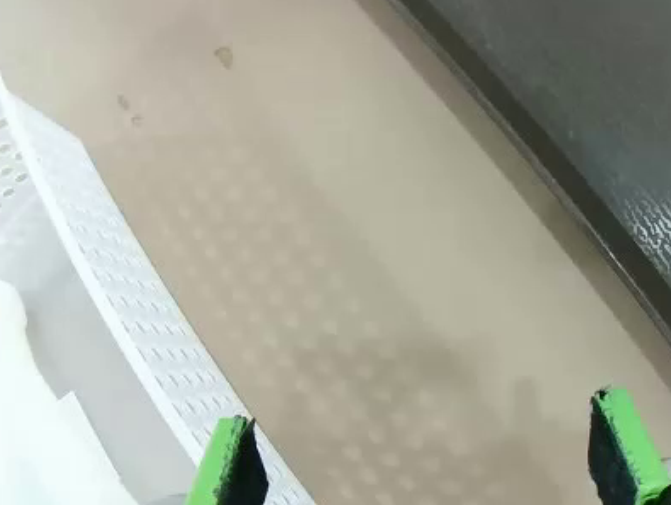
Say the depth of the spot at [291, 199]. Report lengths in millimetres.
268 mm.
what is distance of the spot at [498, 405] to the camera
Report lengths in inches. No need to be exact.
9 in.
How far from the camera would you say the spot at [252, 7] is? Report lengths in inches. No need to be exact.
11 in.
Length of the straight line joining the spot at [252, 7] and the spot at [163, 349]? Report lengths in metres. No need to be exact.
0.17 m.
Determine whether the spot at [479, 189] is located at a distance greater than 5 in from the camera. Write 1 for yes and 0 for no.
1
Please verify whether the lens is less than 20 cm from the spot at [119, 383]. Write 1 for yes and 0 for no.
0
